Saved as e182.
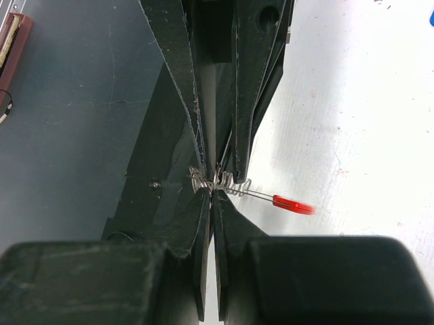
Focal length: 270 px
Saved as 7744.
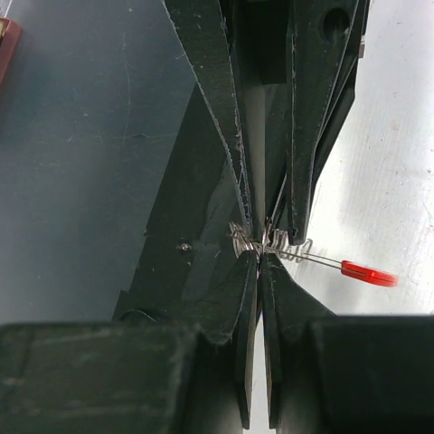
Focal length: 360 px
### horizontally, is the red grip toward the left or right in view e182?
right

